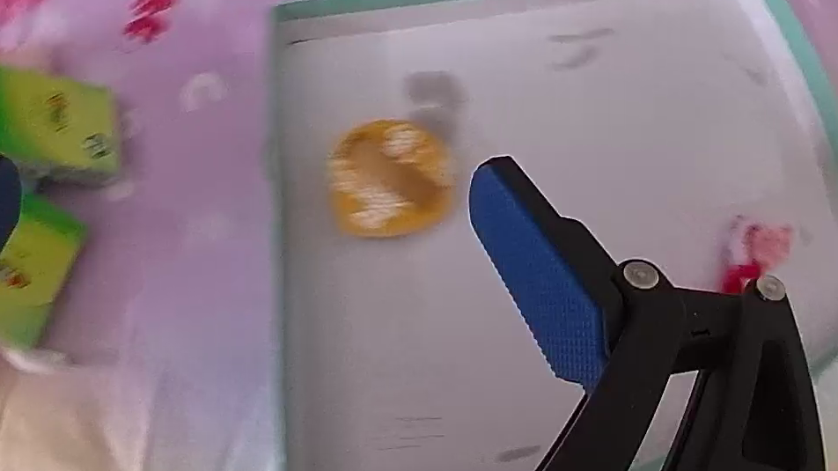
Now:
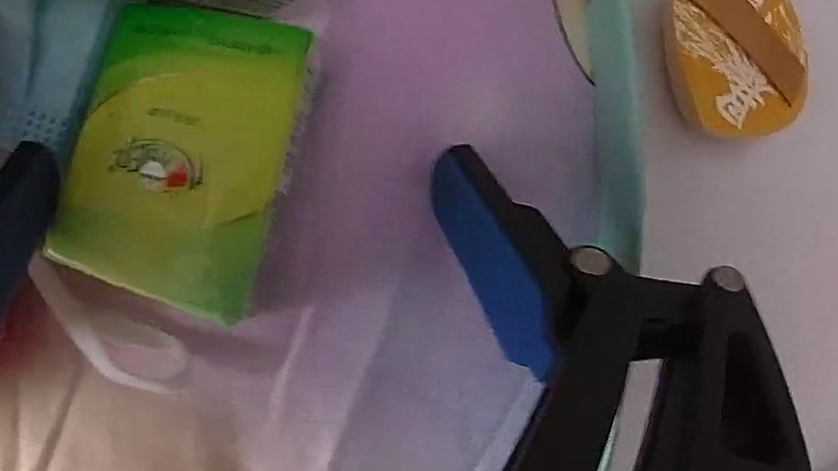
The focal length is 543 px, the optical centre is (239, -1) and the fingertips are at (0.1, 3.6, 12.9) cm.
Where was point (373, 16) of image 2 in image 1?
[156, 183]
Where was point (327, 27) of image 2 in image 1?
[131, 190]
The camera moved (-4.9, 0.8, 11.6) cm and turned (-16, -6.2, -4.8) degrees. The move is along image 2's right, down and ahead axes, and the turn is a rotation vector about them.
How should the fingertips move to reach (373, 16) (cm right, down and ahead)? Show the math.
Match in image 1: (156, 183)
Lens distortion: small
With the camera's turn undone = (156, 183) rotated by (16, 6.2, 4.8) degrees = (210, 19)
Shift in x = 210 - 373 = -163 px
Pixels from centre = 210 - 239 = -29 px
Depth = (focal length × move right - pixels from centre × move ahead) / shift = (543 × (-4.9) - (-29) × 11.6) / (-163) = (-2660.7 - (-336.4)) / (-163) = -2324.3 / (-163) = 14.3 cm
Right of the camera = (x - centre x) × depth / focal length = (373 - 239) × 14.3 / 543 = 3.5 cm
Down from the camera = (y - centre y) × depth / focal length = (16 - (-1)) × 14.3 / 543 = 0.4 cm
From the fingertips = (right, down, depth) - fingertips = (3.5, 0.4, 14.3) - (0.1, 3.6, 12.9) = (3.4, -3.2, 1.4) cm
Would the fingertips close on that exact spot? no
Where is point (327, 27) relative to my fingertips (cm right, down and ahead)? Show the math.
Match in image 1: (131, 190)
Lens distortion: too large to triangulate
Depth by eye ≈ 13.6 cm
Right of the camera = (x - centre x) × depth / focal length = (327 - 239) × 13.6 / 543 = 2.2 cm
Down from the camera = (y - centre y) × depth / focal length = (27 - (-1)) × 13.6 / 543 = 0.7 cm
From the fingertips = (right, down, depth) - fingertips = (2.2, 0.7, 13.6) - (0.1, 3.6, 12.9) = (2.1, -2.9, 0.7) cm
Would the fingertips close on that exact spot? no
